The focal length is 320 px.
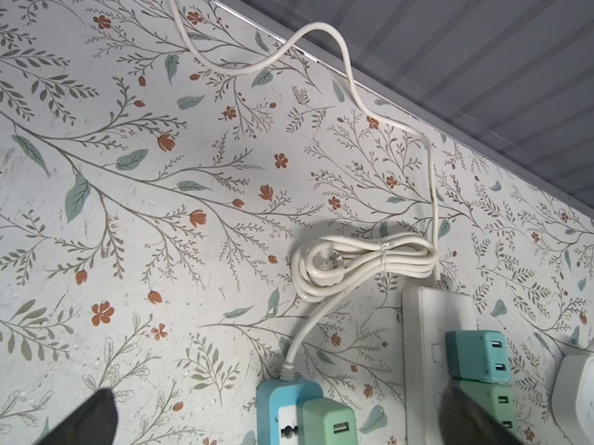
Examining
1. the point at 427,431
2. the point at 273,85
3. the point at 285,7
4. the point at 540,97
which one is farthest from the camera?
the point at 540,97

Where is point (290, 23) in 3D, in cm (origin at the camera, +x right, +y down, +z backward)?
(-1.1, -24.2, -42.1)

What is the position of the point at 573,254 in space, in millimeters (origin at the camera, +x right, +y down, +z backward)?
(425, 46, -533)

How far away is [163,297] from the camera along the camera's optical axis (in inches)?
10.53

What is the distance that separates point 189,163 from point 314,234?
14.3 centimetres

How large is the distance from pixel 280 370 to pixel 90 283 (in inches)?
6.83

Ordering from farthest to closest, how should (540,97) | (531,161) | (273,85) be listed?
(531,161) > (540,97) > (273,85)

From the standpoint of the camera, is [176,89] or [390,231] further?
[390,231]

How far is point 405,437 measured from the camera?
0.33 metres

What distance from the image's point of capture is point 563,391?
423 millimetres

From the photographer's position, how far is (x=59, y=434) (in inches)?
2.84

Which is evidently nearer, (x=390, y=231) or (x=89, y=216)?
(x=89, y=216)

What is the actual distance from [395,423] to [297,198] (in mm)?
231

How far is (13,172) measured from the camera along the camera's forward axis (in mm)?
242

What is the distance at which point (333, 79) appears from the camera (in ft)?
1.35

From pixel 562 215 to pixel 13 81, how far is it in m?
0.73

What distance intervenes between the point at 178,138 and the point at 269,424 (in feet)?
0.81

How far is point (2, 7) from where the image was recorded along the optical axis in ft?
0.88

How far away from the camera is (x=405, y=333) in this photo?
1.164ft

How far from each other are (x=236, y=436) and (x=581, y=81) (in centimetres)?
53.6

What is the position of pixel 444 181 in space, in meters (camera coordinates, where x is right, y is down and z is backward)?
(0.197, -0.051, -0.452)

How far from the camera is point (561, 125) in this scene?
0.48 m

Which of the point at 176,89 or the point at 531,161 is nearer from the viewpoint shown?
the point at 176,89
